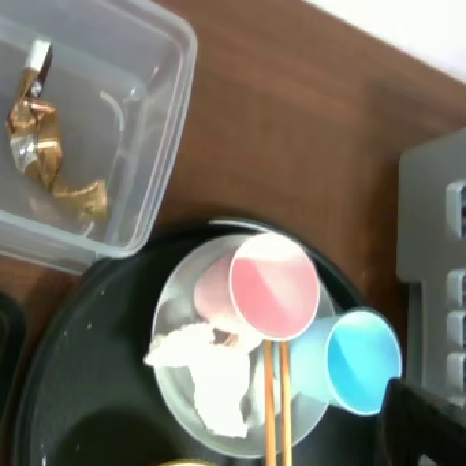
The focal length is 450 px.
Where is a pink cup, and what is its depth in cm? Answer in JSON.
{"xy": [257, 287], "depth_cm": 33.0}
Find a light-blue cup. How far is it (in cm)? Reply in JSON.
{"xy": [346, 354], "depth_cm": 37.0}
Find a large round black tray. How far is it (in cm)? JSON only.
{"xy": [100, 431], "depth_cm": 34.2}
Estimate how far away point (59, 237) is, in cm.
25.5
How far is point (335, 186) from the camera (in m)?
0.49
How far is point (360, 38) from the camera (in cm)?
55.8
